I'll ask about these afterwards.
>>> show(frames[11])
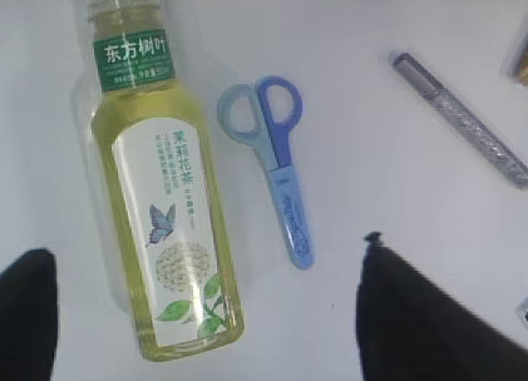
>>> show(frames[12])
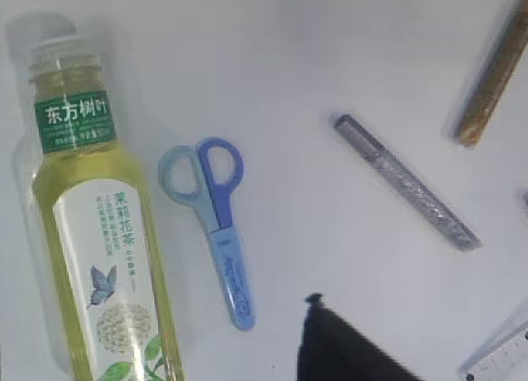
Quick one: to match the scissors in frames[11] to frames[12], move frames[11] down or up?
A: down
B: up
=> A
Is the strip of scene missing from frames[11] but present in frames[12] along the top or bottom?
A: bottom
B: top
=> B
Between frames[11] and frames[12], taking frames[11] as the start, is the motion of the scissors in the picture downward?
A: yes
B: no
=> A
